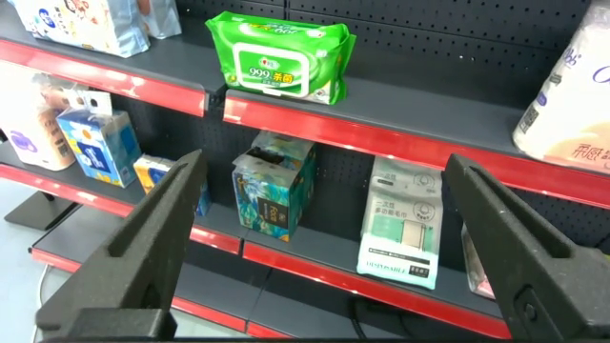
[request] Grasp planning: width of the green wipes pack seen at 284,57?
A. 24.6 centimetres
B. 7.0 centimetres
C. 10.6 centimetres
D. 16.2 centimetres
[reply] C.
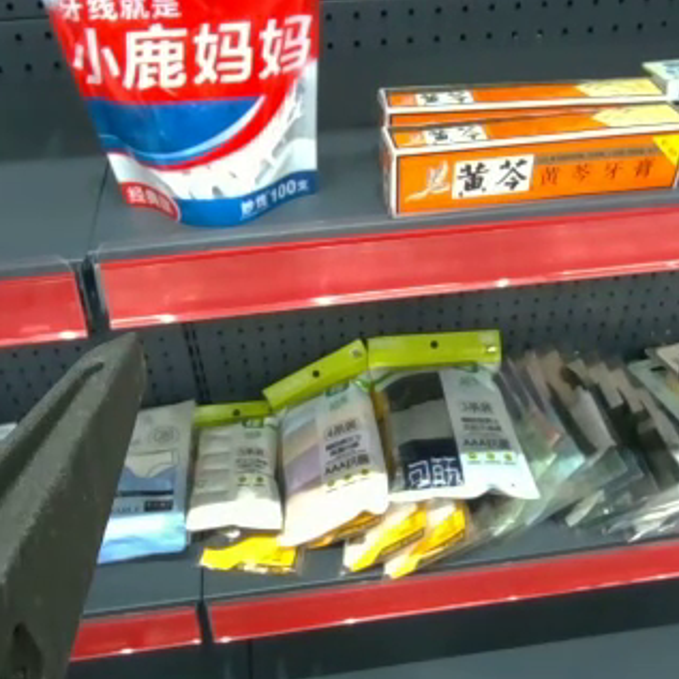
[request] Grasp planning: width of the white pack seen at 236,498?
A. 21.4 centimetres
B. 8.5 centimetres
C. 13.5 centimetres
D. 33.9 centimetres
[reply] B.
